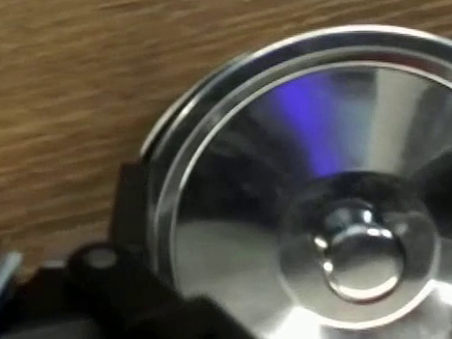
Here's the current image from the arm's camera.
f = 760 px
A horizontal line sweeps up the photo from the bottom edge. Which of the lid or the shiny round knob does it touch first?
The shiny round knob
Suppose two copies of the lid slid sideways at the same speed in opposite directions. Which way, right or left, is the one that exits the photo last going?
Left
